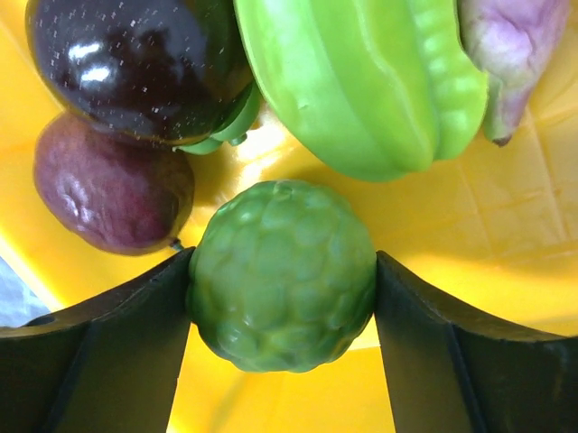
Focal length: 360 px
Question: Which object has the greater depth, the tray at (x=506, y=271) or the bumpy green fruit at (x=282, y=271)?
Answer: The tray

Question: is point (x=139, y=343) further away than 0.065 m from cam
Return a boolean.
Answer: True

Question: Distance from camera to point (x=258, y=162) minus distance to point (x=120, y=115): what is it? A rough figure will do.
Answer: 0.06 m

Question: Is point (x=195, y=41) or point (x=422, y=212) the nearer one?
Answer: Point (x=195, y=41)

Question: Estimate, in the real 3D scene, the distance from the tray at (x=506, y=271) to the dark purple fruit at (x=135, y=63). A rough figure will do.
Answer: 0.16 m

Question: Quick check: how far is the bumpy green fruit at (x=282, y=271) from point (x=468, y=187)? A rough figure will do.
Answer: 0.08 m

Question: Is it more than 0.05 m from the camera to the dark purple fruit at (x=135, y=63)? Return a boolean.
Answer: True

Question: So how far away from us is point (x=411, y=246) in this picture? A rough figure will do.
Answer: 0.16 m

